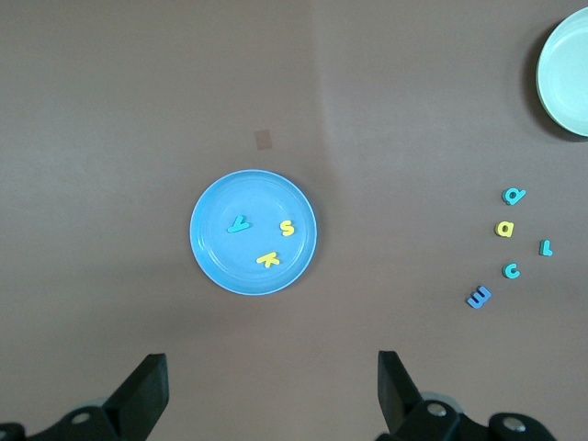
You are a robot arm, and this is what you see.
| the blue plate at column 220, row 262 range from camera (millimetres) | 576 |
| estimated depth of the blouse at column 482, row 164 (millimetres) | Not found. |
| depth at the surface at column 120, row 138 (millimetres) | 561 |
